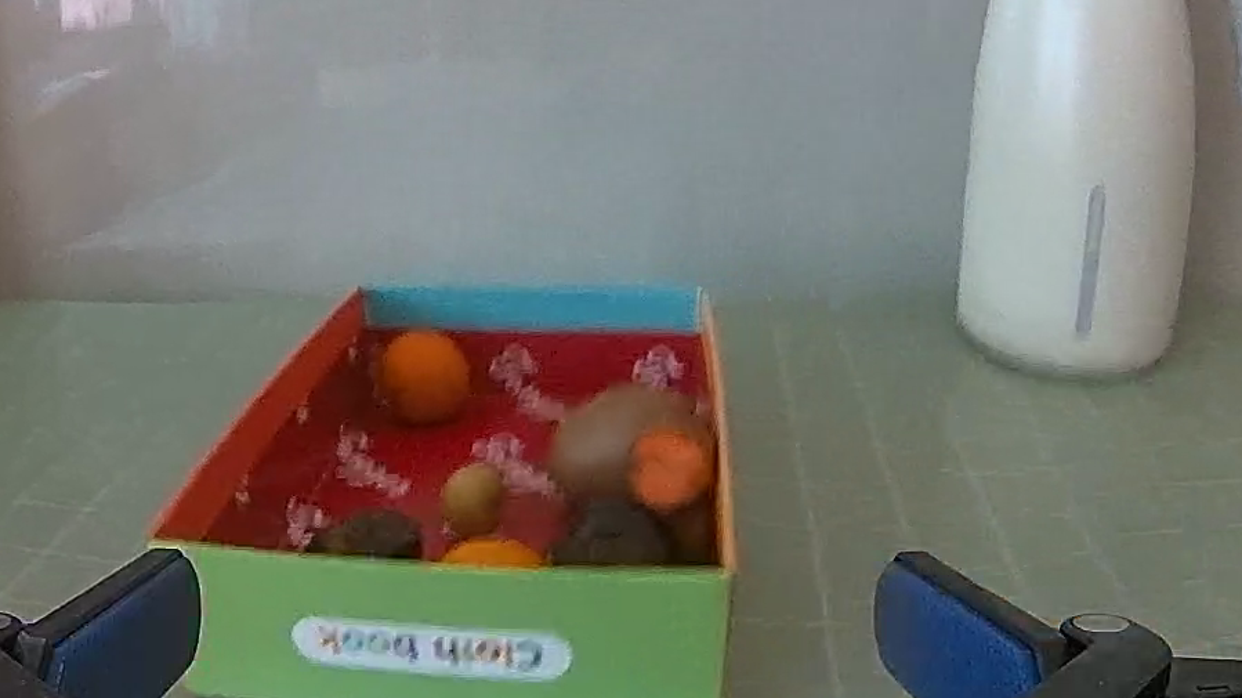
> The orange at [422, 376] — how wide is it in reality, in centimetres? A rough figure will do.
It measures about 4cm.
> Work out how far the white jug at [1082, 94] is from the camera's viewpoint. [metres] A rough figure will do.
About 0.45m.
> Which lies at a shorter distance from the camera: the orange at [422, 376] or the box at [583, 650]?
The box is nearer the lens.
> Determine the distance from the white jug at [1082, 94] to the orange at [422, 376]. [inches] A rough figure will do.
Roughly 14in in a straight line.
